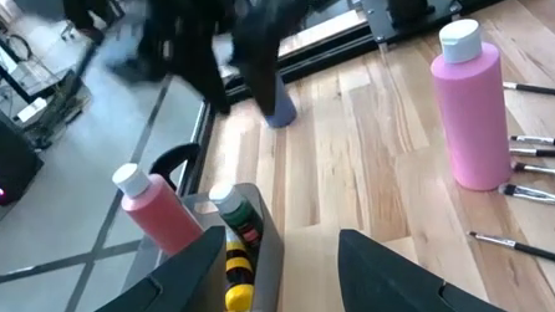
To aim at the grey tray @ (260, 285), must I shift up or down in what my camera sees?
The gripper should go down.

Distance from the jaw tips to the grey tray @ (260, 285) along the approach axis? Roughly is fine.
About 23 cm along the axis.

